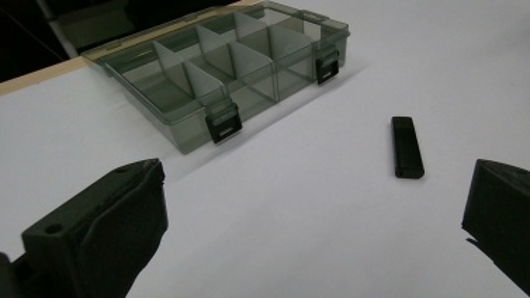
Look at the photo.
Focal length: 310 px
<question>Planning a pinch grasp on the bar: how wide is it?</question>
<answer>Around 1.7 cm.</answer>
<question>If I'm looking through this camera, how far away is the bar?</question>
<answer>Around 21.6 cm.</answer>
